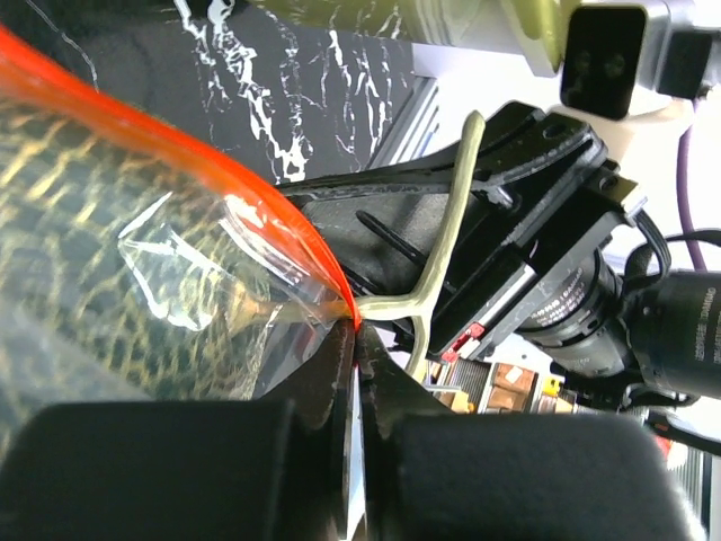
Q1. What is the Euclidean distance between the spot at (404, 310) and the spot at (219, 21)? [cm] Just the number.
A1. 18.8

Q2. What's the distance to the spot at (371, 44) from the camera position? [cm] Just the number.
A2. 39.1

Q3. The spot at (631, 168) and the spot at (59, 41): distance? [cm] Just the number.
A3. 22.1

Q4. Please tell me the depth of the spot at (109, 505) as seen from the camera. [cm] Just the number.
A4. 3.0

Q5. If I'm looking through this camera, how far away is the spot at (404, 310)? [cm] Just the number.
A5. 15.1

Q6. Give the depth of the spot at (631, 168) relative to the camera. [cm] Just the number.
A6. 16.6

